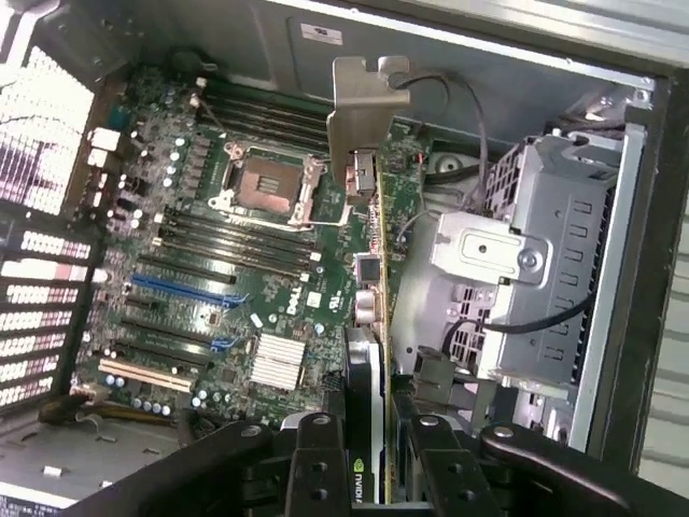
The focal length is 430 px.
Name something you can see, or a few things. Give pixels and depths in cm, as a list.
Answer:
- processor socket (265,184): 40.4 cm
- grey metal drive cage (539,247): 32.1 cm
- silver heatsink (278,359): 38.6 cm
- green motherboard (214,247): 39.8 cm

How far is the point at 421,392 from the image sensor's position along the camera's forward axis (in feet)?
1.038

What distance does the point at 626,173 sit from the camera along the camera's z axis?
25.7cm

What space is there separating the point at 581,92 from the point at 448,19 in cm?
11.2

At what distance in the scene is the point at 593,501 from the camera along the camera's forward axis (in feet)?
0.259

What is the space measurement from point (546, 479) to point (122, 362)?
1.269ft

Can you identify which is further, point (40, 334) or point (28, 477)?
point (40, 334)

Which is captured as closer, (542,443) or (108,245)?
(542,443)

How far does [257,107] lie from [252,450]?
0.377 metres

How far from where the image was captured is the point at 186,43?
367 mm

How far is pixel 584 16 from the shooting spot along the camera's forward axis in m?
0.268

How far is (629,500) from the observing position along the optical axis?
0.075 m

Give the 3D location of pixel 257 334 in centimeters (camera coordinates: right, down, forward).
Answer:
(-7.9, 6.6, 39.4)

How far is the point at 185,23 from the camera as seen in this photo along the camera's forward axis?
13.09 inches

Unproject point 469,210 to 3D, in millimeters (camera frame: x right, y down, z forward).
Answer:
(124, -52, 414)

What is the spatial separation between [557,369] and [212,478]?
294mm

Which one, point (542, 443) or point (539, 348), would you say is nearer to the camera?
point (542, 443)

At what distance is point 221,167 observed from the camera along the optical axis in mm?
407
